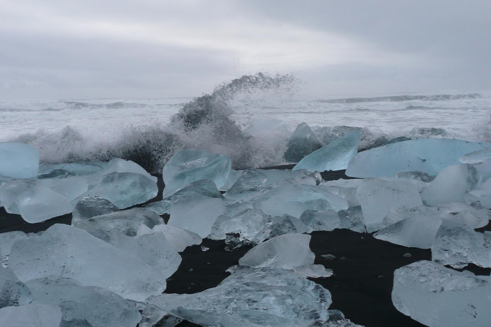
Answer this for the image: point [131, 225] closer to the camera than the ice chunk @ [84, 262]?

No.

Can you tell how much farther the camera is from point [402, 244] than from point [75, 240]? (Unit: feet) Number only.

1.5

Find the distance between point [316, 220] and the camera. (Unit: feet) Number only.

12.1

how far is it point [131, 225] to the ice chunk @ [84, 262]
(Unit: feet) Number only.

2.6

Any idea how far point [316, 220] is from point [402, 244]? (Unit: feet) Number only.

2.0

